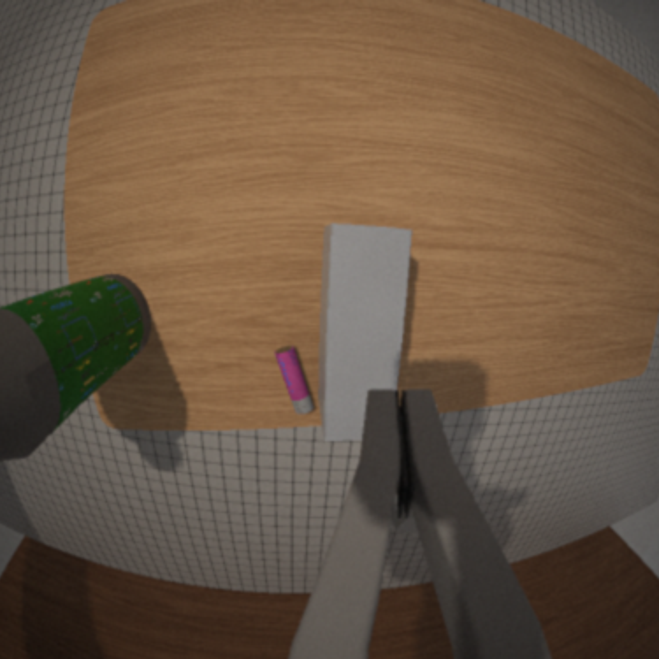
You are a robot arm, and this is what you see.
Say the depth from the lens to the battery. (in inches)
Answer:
9.0
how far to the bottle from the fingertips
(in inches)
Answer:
5.8
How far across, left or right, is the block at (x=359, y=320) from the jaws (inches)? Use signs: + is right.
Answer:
-0.6
